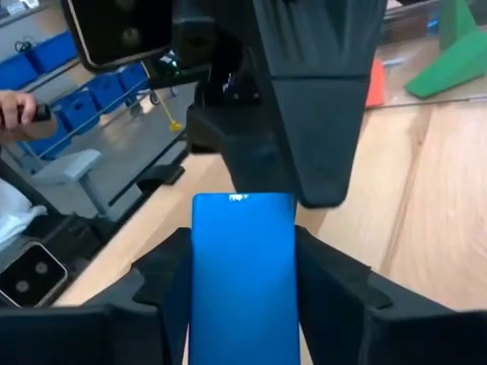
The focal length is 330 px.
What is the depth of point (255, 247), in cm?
9.1
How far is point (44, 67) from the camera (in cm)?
278.1
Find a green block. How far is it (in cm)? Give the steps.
Pixel: (468, 60)
Endpoints: (445, 51), (463, 82)
Size in pixels = sqrt((463 - 445)**2 + (82 - 51)**2) = 36 px
Actual size ~ 3.1 cm
Distance from the camera = focal length * actual size / size in pixels = 330 * 3.1 / 36 = 28.4 cm
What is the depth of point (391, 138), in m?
0.26
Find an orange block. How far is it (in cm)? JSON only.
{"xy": [375, 100], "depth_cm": 30.0}
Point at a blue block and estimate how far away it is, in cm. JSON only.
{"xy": [245, 299], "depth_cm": 8.8}
